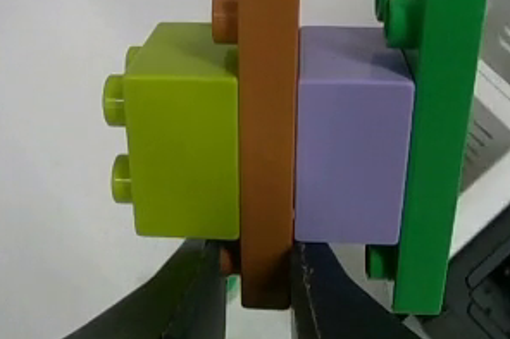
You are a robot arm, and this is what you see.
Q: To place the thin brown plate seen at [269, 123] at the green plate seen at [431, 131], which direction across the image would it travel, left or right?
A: right
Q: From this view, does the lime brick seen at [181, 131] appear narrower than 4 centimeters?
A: yes
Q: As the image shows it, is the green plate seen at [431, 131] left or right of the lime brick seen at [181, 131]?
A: right
